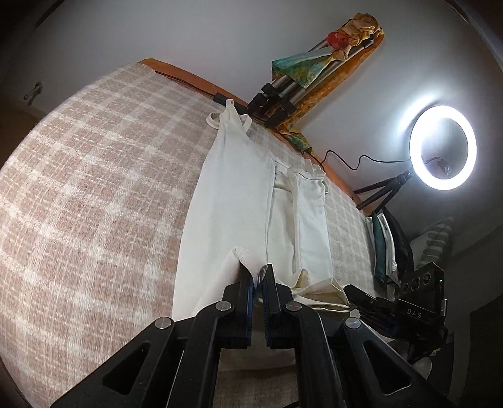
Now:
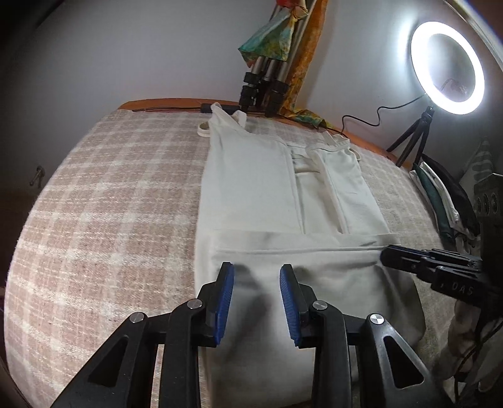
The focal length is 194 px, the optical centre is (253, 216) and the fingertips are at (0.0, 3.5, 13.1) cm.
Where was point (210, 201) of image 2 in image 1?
[205, 187]
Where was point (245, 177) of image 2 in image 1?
[236, 177]
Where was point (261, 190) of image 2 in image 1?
[244, 191]
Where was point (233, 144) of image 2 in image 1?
[234, 144]
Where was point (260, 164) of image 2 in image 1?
[249, 170]
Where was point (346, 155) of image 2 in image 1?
[317, 186]
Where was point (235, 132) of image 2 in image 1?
[238, 134]
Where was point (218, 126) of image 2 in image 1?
[226, 122]
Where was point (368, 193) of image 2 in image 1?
[324, 222]
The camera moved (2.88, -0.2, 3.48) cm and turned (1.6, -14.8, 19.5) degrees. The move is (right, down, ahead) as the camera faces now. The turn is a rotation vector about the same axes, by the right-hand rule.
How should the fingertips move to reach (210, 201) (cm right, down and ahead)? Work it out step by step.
Match in image 1: (205, 187)
Lens distortion: small
Corrected for the turn = (205, 187) rotated by (-1.6, 14.8, -19.5) degrees = (249, 202)
Parallax in x = 249 - 210 = 39 px
Pixels from centre = 249 - 253 = -4 px
Depth = (focal length * move right - pixels from centre * move ahead) / parallax = (194 * 2.88 - (-4) * 3.48) / 39 = (558.72 - (-13.92)) / 39 = 572.64 / 39 = 14.7 cm
Right of the camera ~ -3.4 cm
Down from the camera ~ -1.2 cm
From the fingertips = (right, down, depth) - fingertips = (-3.4, -1.2, 14.7) - (0.0, 3.5, 13.1) = (-3.4, -4.7, 1.6) cm
Would the fingertips close on that exact spot? no
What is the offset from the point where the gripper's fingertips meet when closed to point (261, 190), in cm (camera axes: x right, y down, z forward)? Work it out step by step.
Match in image 1: (244, 191)
Lens distortion: small
Corrected for the turn = (244, 191) rotated by (-1.6, 14.8, -19.5) degrees = (287, 192)
Parallax in x = 287 - 261 = 26 px
Pixels from centre = 287 - 253 = 34 px
Depth = (focal length * move right - pixels from centre * move ahead) / parallax = (194 * 2.88 - 34 * 3.48) / 26 = (558.72 - 118.32) / 26 = 440.4 / 26 = 16.9 cm
Right of the camera ~ 0.6 cm
Down from the camera ~ -2.4 cm
From the fingertips = (right, down, depth) - fingertips = (0.6, -2.4, 16.9) - (0.0, 3.5, 13.1) = (0.6, -5.9, 3.8) cm
Would the fingertips close on that exact spot? no
